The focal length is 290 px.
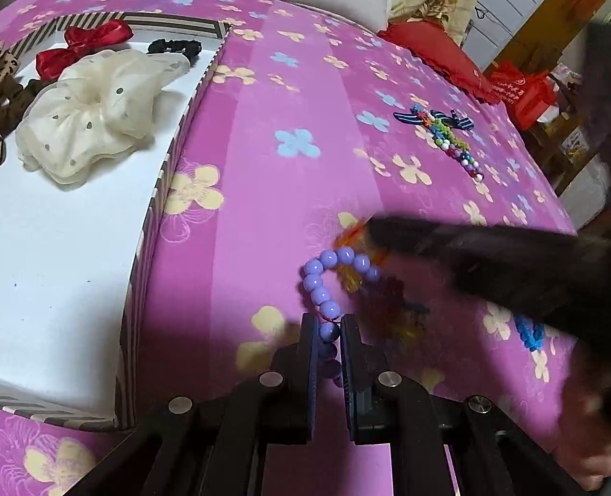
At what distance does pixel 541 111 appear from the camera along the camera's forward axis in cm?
92.4

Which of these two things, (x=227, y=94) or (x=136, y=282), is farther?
(x=227, y=94)

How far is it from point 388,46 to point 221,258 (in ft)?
2.305

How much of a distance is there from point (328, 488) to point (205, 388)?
0.072 m

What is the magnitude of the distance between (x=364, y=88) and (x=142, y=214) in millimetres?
314

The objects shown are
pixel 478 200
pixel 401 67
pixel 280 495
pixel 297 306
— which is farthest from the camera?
pixel 401 67

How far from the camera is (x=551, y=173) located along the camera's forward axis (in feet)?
3.745

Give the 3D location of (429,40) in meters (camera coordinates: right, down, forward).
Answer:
(0.364, -0.639, 0.672)

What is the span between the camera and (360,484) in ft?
0.341

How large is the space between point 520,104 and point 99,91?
56.89 inches

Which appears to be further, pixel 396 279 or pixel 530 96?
pixel 530 96

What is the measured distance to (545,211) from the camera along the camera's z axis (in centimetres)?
43.0

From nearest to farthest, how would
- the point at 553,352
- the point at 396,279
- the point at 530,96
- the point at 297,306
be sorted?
the point at 297,306, the point at 396,279, the point at 553,352, the point at 530,96

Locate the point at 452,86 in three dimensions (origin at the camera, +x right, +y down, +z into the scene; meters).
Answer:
(0.382, -0.437, 0.628)

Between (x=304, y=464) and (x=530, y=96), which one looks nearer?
(x=304, y=464)

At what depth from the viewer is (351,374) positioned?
8.1 cm

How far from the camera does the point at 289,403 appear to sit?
2.86 inches

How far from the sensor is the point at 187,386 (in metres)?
0.105

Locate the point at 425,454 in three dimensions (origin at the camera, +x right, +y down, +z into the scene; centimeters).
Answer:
(2.5, 4.5, 4.8)

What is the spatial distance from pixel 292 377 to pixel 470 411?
52mm

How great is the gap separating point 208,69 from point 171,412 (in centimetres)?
20.0

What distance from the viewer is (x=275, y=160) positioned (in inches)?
7.64

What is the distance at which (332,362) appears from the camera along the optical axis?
0.126 metres
